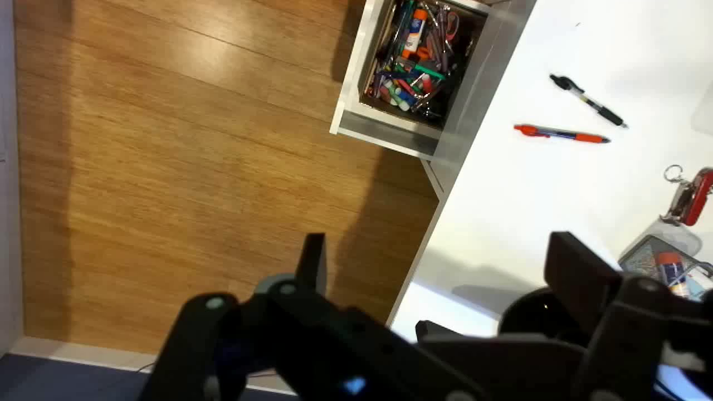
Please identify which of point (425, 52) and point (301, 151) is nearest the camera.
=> The closer one is point (425, 52).
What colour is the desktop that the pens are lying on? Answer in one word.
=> White
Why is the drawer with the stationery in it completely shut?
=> It isn't shut; the drawer is pulled open and its contents are visible.
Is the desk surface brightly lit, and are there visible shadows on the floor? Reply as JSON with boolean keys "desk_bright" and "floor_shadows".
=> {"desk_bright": true, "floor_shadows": true}
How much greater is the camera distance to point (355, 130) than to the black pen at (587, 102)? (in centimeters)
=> Around 29.9 centimetres deeper.
